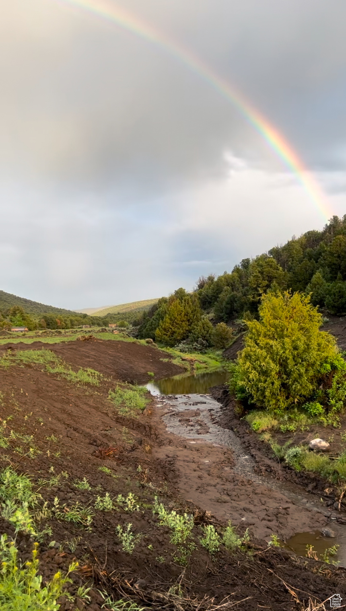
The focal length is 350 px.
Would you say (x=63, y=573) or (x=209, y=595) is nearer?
(x=63, y=573)

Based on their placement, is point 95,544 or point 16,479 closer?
point 95,544

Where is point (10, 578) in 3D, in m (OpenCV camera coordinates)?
(-1.45, 2.43, 3.11)

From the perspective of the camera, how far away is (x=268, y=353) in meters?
15.6

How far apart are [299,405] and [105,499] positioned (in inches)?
441

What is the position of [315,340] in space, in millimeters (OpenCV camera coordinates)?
(6272, 1535, 15406)

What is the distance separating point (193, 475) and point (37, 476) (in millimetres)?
5899

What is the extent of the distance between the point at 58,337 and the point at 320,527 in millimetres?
39635

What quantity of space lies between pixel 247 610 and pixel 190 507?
3.86m

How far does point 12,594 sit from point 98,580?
1639 mm

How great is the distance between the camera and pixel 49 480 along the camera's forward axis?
673 centimetres

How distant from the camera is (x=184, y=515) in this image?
22.1ft

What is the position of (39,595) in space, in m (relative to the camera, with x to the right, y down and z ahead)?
(-1.02, 2.22, 2.67)

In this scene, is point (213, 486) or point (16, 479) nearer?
point (16, 479)

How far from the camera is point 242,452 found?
1375 centimetres

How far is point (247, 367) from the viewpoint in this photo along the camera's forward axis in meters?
15.7

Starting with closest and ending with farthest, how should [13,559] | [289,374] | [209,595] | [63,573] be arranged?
1. [13,559]
2. [63,573]
3. [209,595]
4. [289,374]

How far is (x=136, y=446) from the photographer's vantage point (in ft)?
42.2

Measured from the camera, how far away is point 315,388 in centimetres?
1502

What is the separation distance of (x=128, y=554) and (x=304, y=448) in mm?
8380

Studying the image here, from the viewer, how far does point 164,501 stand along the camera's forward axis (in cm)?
796

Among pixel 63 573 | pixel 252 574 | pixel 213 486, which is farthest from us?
pixel 213 486

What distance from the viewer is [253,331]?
16969mm
